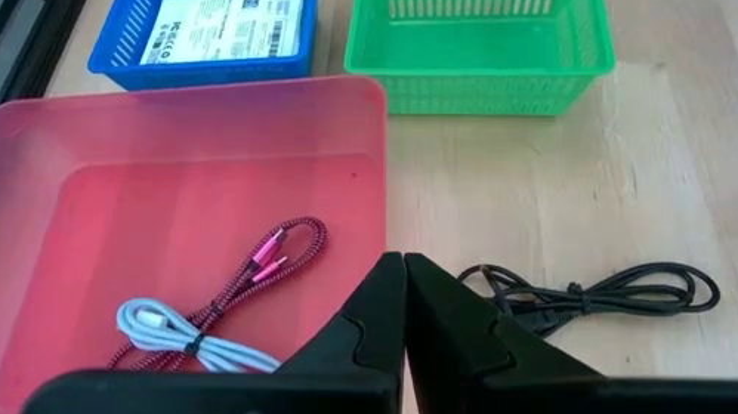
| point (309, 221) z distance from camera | 29.8cm. |
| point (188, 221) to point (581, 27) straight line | 28.4cm. |
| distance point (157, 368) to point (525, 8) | 34.5cm. |
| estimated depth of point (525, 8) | 35.2cm. |
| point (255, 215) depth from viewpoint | 31.2cm. |
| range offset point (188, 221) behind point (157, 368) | 4.5cm. |
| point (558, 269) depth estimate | 27.7cm. |
